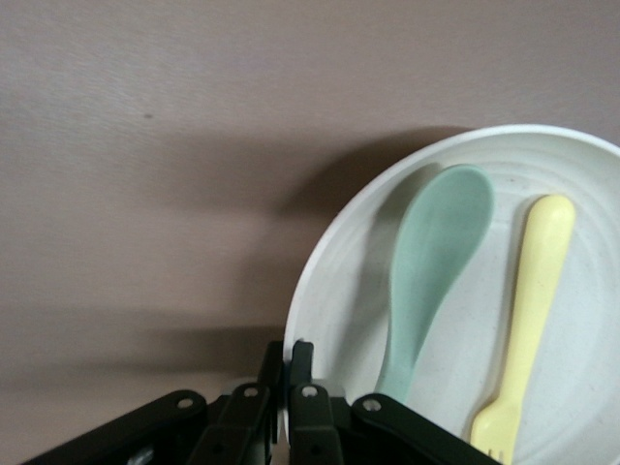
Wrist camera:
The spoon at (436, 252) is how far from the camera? I'd say 0.155 m.
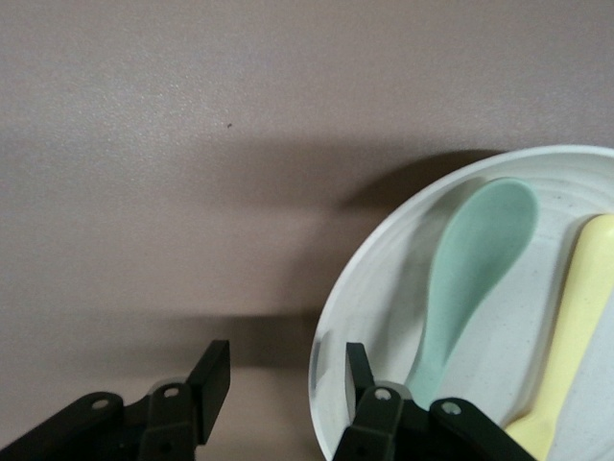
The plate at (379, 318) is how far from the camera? I'd say 0.179 m.
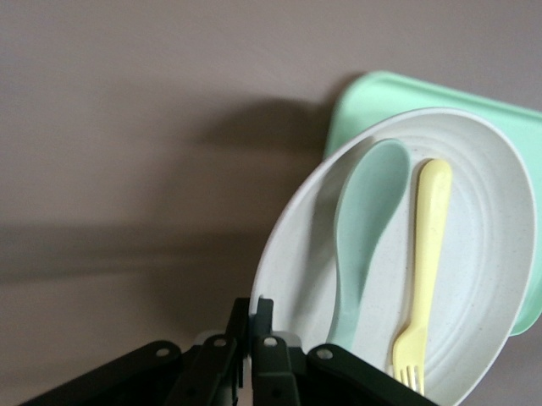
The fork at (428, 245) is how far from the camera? I'd say 0.193 m.
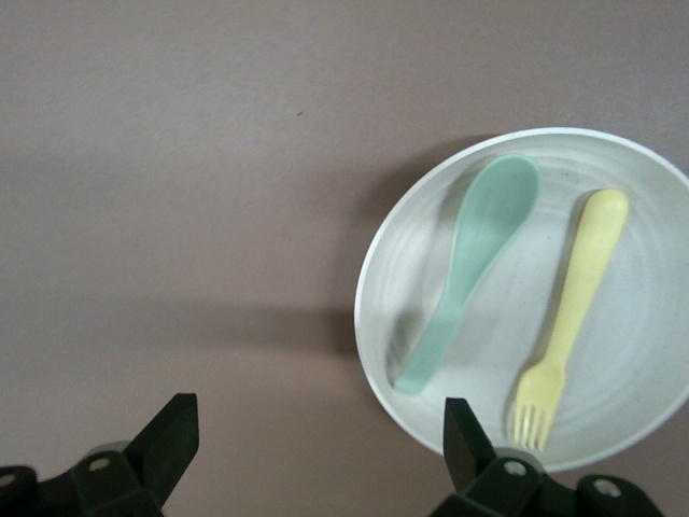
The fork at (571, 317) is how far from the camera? I'd say 0.242 m.
